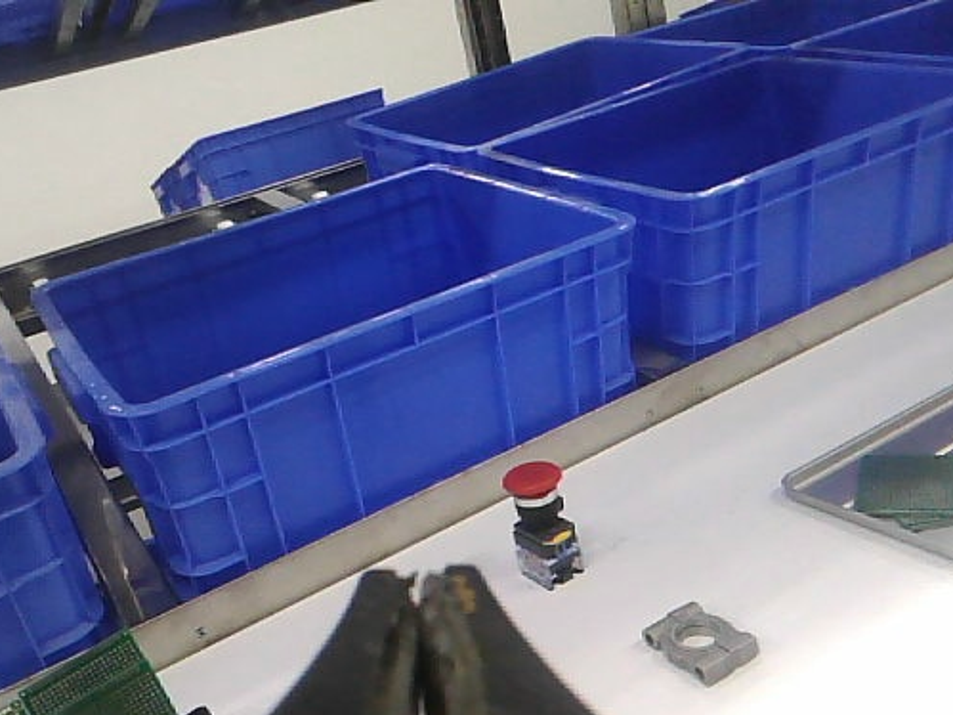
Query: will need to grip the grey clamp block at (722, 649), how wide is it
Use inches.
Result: 2.0 in.
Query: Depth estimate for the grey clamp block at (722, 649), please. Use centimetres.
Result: 51.0 cm.
